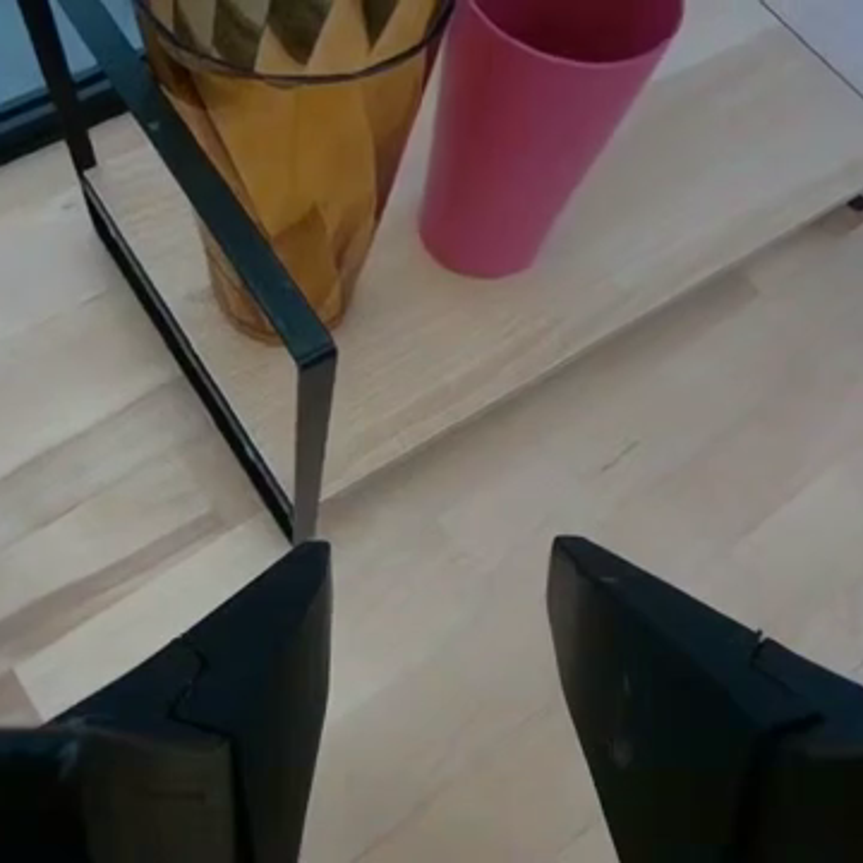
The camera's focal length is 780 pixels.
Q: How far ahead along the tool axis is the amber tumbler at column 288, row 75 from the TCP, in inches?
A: 4.5in more.
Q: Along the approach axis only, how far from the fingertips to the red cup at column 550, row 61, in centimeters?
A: Looks like 17.6cm.
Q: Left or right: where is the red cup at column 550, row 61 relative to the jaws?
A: My answer: right.
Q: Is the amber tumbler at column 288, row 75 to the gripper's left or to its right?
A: Left, judging by the image.
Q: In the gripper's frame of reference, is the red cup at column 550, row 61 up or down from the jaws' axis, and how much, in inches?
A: Shift 3.3in up.
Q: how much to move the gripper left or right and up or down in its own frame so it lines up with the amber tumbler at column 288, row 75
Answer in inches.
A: Shift 1.0in left and 2.9in up.
